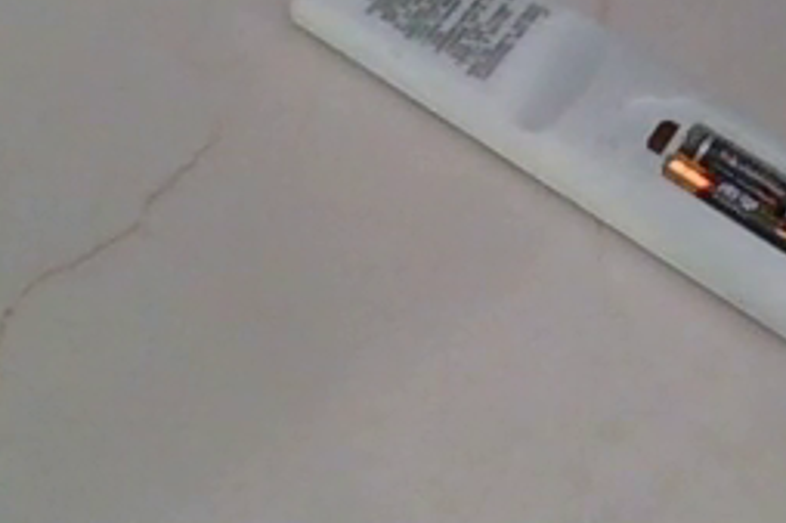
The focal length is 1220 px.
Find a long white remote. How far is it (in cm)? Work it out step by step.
Pixel: (530, 75)
Opposite edges: (561, 191), (646, 58)
Size in the image = √((646 − 561)² + (191 − 58)²) = 158 px
Actual size ≈ 4.5 cm
Depth = focal length × actual size ÷ size in the image = 1220 × 4.5 ÷ 158 = 34.7 cm
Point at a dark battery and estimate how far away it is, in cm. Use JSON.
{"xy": [750, 190], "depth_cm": 33.0}
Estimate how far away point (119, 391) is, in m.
0.30
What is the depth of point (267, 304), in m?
0.32
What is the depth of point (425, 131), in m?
0.34
